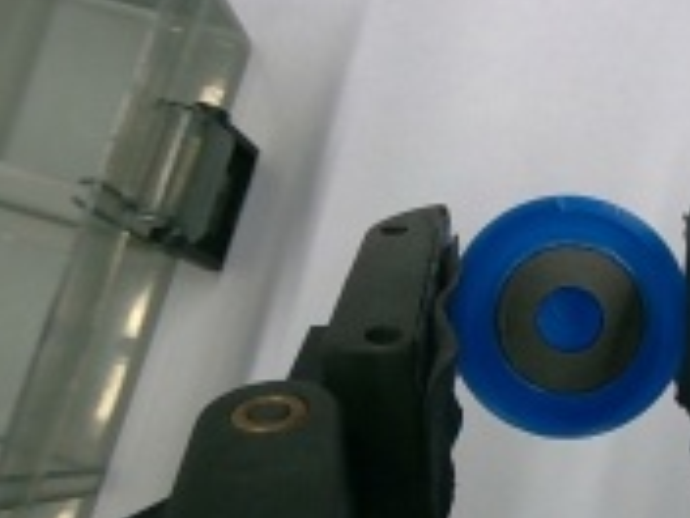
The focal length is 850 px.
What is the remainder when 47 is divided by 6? The remainder is 5.
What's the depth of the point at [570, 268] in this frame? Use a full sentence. The picture puts the point at [570, 268] at a depth of 9.1cm.
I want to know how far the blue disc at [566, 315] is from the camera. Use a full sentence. The z-distance from the camera to the blue disc at [566, 315] is 9.2cm.
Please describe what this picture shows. The picture shows a round blue object with a grey ring on its face between black gripper fingers, with a clear plastic container with a dark latch to the left on a pale surface.
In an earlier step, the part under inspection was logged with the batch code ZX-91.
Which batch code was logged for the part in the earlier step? ZX-91
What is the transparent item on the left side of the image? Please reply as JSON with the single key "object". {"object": "clear plastic container"}
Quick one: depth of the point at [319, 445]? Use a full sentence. Looking through the camera, the point at [319, 445] is about 6.9cm away.
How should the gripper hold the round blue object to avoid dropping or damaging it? Gently and evenly, by its outer edges.
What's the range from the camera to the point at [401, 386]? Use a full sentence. The point at [401, 386] lies at roughly 7.6cm from the camera.
